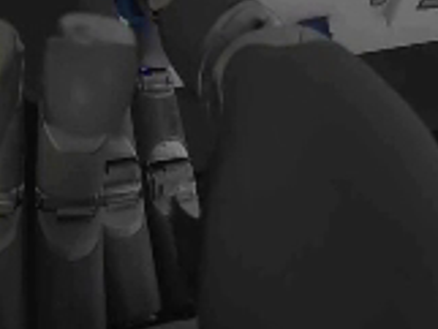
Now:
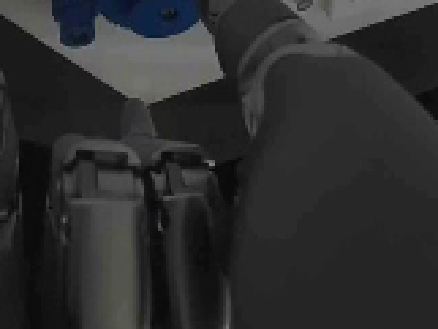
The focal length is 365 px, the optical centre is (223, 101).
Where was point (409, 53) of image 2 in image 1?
out of view
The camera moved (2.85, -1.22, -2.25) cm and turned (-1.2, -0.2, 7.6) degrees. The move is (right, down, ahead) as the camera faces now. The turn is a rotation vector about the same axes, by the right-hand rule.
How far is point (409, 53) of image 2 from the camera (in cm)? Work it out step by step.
In image 1: out of view, so can't triangulate
Estimated depth ≈ 37.8 cm
